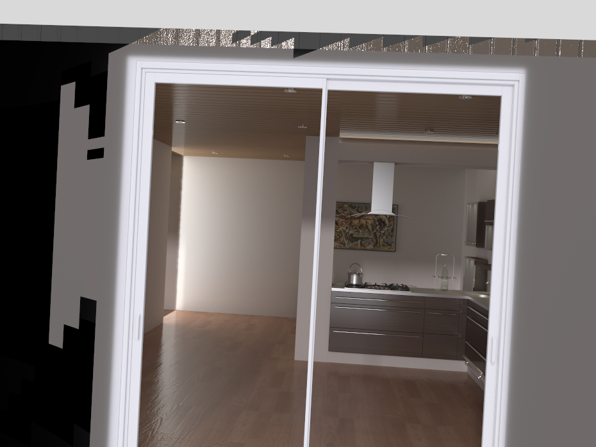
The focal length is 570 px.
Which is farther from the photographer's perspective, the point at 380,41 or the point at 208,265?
the point at 208,265

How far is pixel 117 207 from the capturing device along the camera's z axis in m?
3.45

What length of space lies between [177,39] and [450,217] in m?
7.09

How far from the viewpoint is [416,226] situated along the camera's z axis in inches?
380

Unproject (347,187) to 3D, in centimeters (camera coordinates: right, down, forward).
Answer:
(85, -61, 972)

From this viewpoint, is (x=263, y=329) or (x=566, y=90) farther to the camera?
(x=263, y=329)

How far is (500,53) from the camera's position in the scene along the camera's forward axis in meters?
3.30

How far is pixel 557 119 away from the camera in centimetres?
328

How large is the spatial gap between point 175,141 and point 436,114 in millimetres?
4126

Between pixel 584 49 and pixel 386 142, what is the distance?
11.7 ft

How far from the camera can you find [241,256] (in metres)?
9.85

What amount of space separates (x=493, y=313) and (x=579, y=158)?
39.9 inches

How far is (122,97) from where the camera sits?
3.45m

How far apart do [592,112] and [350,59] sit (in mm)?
1418

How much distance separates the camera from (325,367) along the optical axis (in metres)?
6.55

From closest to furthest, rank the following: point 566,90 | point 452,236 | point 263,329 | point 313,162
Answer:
point 566,90
point 313,162
point 263,329
point 452,236

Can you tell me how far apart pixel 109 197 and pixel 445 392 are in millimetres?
4053

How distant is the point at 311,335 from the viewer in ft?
11.2

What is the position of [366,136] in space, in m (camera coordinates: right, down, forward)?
(0.81, -1.01, 6.68)

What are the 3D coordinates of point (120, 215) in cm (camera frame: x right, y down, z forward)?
(-108, -5, 345)

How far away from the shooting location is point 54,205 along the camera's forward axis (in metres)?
3.48

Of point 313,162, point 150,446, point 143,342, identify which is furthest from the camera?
point 143,342

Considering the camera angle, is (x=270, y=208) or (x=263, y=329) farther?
(x=270, y=208)
